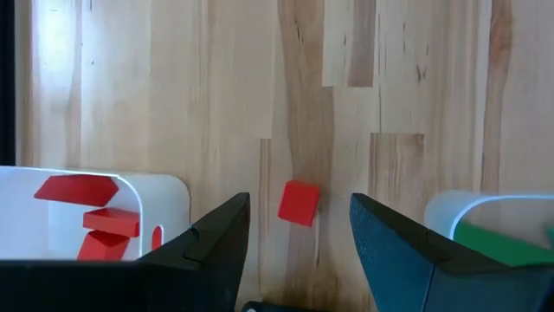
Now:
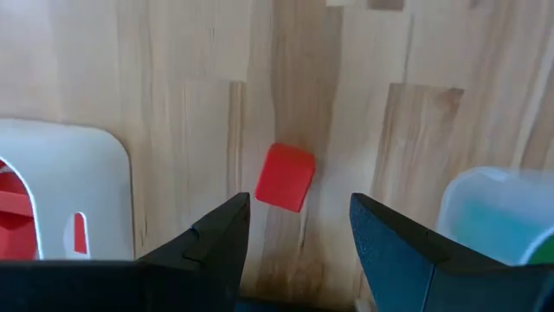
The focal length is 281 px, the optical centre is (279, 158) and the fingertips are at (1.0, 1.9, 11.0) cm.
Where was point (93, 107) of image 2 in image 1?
[168, 159]
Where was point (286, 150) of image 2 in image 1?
[299, 183]
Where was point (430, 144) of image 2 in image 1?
[407, 174]
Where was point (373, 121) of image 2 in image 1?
[362, 159]
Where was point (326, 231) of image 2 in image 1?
[336, 249]
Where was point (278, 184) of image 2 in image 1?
[293, 206]
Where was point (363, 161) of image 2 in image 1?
[358, 189]
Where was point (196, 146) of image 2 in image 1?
[237, 184]
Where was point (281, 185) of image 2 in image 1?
[296, 206]
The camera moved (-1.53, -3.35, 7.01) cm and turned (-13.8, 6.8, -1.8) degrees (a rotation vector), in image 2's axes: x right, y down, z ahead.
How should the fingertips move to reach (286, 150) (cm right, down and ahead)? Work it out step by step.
In image 1: (299, 183)
Lens distortion: small
With the camera's turn undone = (299, 183) rotated by (13.8, -6.8, 1.8) degrees = (266, 115)
Disparity in y = 115 − 150 = -35 px
Pixels from centre = 115 − 158 = -43 px
Depth = (focal length × move down − pixels from centre × move ahead) / disparity = (281 × (-3.35) − (-43) × 7.01) / (-35) = (-941.35 − (-301.43)) / (-35) = -639.92 / (-35) = 18.3 cm
Right of the camera = (x − centre x) × depth / focal length = (286 − 279) × 18.3 / 281 = 0.5 cm
Down from the camera = (y − centre y) × depth / focal length = (150 − 158) × 18.3 / 281 = -0.5 cm
From the fingertips = (right, down, depth) − fingertips = (0.5, -0.5, 18.3) − (1.0, 1.9, 11.0) = (-0.5, -2.4, 7.3) cm
Between the fingers? no
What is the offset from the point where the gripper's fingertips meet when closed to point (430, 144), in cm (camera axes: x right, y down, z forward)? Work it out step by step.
In image 1: (407, 174)
Lens distortion: small
With the camera's turn undone = (407, 174) rotated by (13.8, -6.8, 1.8) degrees = (370, 110)
Disparity in x = 370 − 430 = -60 px
Pixels from centre = 370 − 279 = 91 px
Depth = (focal length × move right − pixels from centre × move ahead) / disparity = (281 × (-1.53) − 91 × 7.01) / (-60) = (-429.93 − 637.91) / (-60) = -1067.84 / (-60) = 17.8 cm
Right of the camera = (x − centre x) × depth / focal length = (430 − 279) × 17.8 / 281 = 9.6 cm
Down from the camera = (y − centre y) × depth / focal length = (144 − 158) × 17.8 / 281 = -0.9 cm
From the fingertips = (right, down, depth) − fingertips = (9.6, -0.9, 17.8) − (1.0, 1.9, 11.0) = (8.6, -2.8, 6.8) cm
Between the fingers? no
